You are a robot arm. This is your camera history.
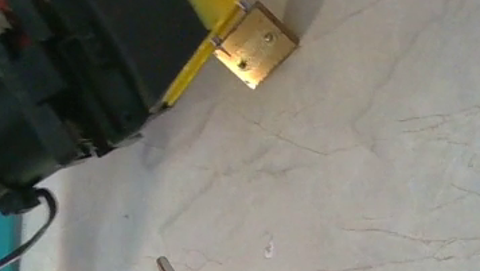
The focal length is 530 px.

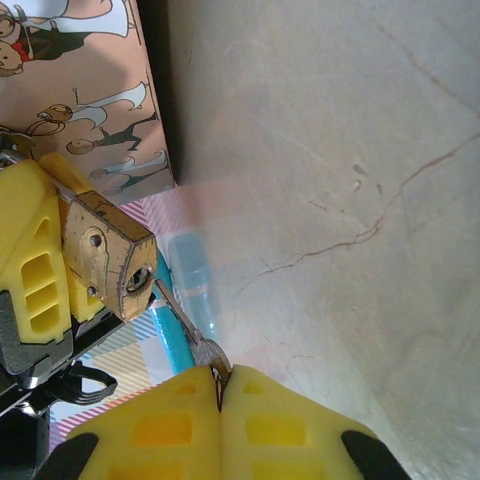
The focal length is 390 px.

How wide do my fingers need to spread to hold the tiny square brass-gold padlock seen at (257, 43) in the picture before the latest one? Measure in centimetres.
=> 3.1 centimeters
